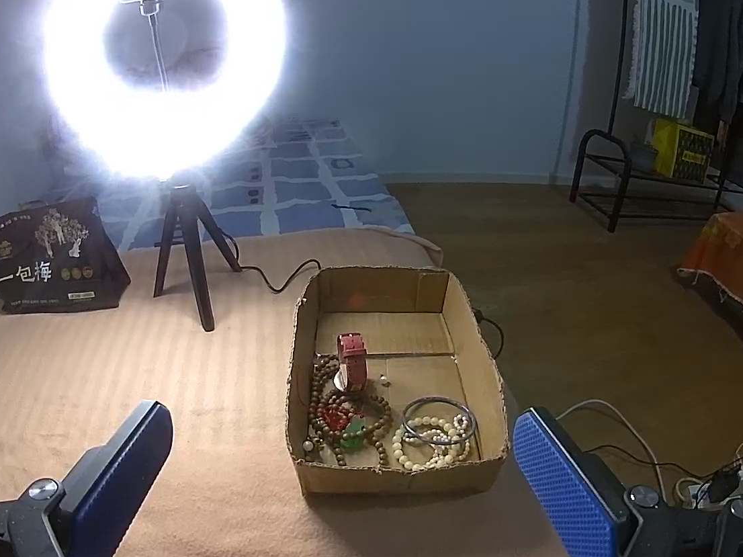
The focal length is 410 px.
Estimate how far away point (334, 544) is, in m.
0.28
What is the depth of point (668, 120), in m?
1.40
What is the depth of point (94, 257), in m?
0.50
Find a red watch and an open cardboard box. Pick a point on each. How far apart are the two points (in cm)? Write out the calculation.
Red watch: at (352, 363), depth ≈ 36.6 cm
Open cardboard box: at (461, 326), depth ≈ 43.9 cm
Difference across the image ≈ 12.4 cm
Depth difference = 43.9 − 36.6 = 7.3 cm
Total distance = √(difference across the image² + depth difference²) = √(12.4² + 7.3²) = 14.4 cm
